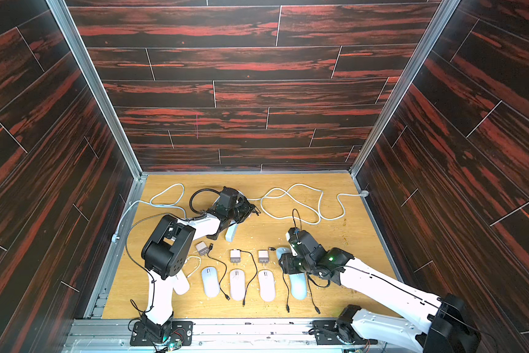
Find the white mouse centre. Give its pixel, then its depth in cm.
(209, 275), 84.7 cm
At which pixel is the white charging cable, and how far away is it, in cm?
(200, 265), 89.7 cm
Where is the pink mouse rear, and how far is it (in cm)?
(268, 290), 83.4 cm
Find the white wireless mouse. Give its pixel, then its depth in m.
(181, 285), 0.860 m
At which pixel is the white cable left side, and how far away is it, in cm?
(115, 237), 101.4 cm
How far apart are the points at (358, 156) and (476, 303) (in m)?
0.730
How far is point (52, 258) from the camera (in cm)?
68.5
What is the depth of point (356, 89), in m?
0.903
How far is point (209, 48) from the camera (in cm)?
78.4
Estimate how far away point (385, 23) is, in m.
0.736
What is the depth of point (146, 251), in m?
0.543
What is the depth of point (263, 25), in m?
0.728
